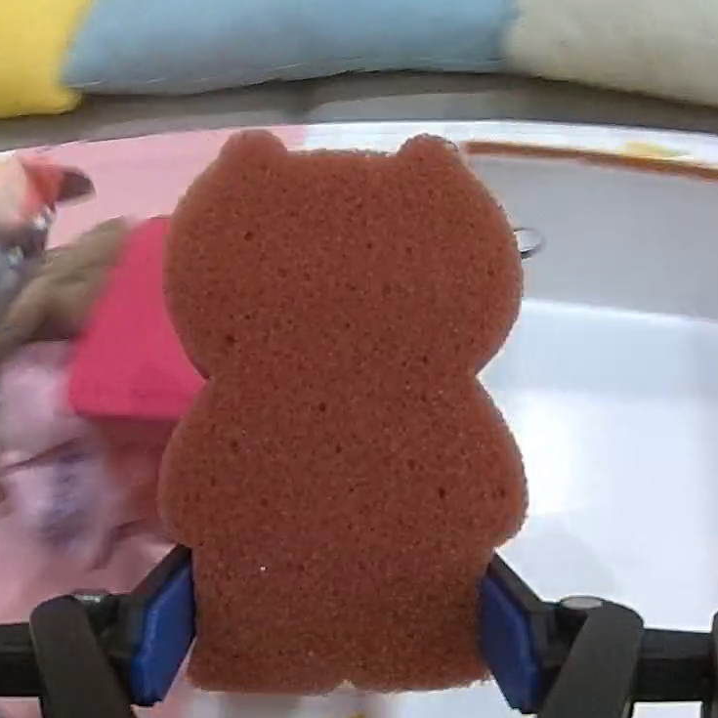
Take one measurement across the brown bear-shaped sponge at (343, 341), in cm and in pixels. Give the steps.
Actual size ≈ 9.8 cm
Opposite edges: (343, 151), (343, 687)
Size in the image = 687 - 151 = 536 px
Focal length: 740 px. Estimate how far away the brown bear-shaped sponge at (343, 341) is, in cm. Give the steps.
Distance from the camera = focal length · actual size / size in the image = 740 · 9.8 / 536 = 13.5 cm
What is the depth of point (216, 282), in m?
0.131
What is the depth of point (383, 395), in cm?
13.0
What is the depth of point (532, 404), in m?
0.389
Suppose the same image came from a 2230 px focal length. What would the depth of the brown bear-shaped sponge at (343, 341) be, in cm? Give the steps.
Distance from the camera = focal length · actual size / size in the image = 2230 · 9.8 / 536 = 40.8 cm
